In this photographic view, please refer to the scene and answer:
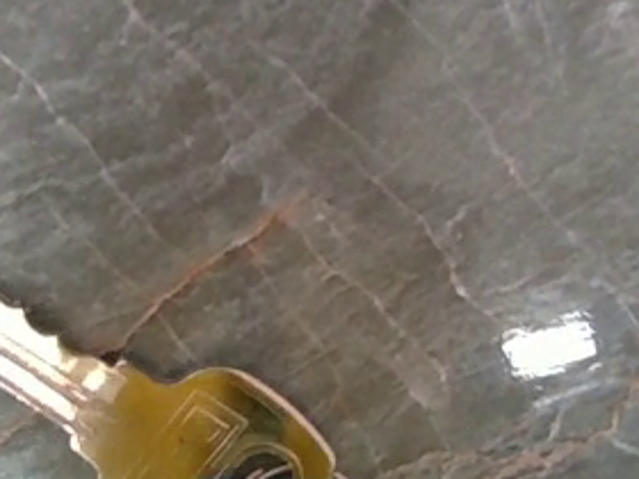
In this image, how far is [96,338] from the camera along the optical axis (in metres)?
0.093

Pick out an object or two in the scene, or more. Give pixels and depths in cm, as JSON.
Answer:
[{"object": "key", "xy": [3, 331], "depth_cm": 9.1}]

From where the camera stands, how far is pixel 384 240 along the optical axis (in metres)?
0.092

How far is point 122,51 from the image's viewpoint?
3.34 inches

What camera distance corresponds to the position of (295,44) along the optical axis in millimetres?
86

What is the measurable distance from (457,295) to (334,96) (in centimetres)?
2.4

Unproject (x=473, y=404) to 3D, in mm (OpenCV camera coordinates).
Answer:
(16, 18, 98)

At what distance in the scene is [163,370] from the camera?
0.094 m

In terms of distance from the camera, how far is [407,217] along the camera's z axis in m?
0.091

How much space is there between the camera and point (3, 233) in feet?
0.292

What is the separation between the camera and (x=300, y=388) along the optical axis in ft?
0.315

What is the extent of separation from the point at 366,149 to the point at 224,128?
0.014m

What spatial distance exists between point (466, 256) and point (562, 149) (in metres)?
0.014

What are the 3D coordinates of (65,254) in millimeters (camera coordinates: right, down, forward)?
(-26, 2, 90)
